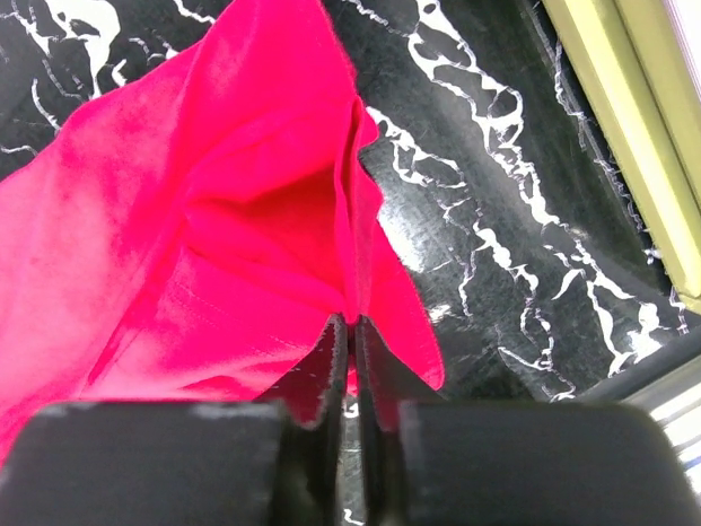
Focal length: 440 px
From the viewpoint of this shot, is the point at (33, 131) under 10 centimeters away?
No.
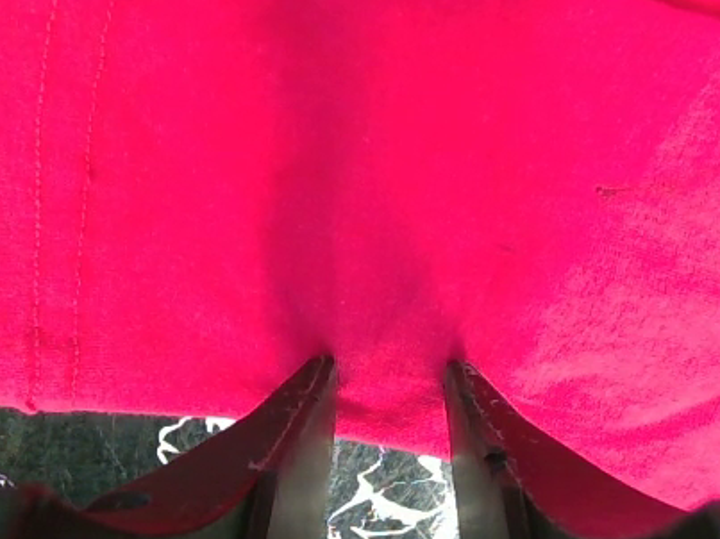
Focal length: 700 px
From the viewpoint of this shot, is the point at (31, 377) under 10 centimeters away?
No.
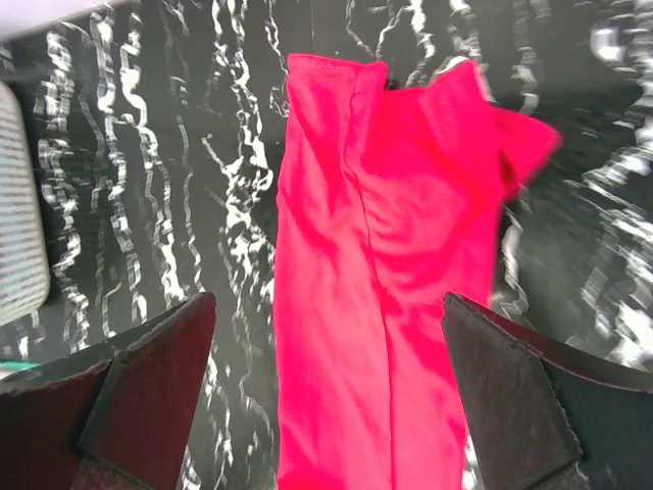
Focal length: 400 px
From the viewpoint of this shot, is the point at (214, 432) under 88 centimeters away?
Yes.
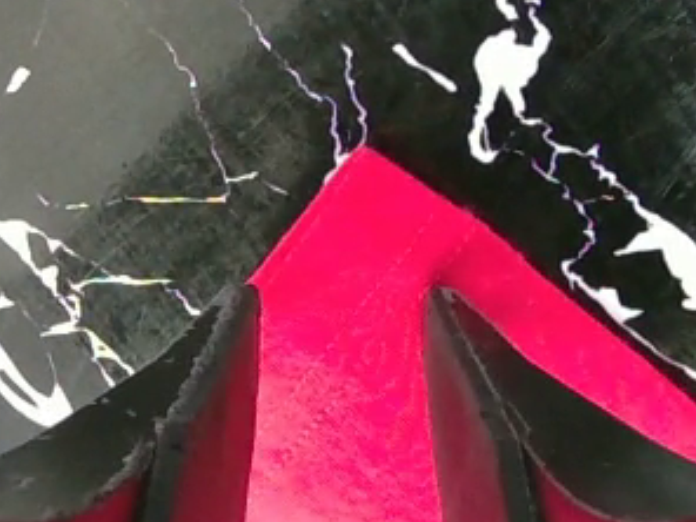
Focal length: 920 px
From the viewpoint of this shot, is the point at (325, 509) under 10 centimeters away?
No.
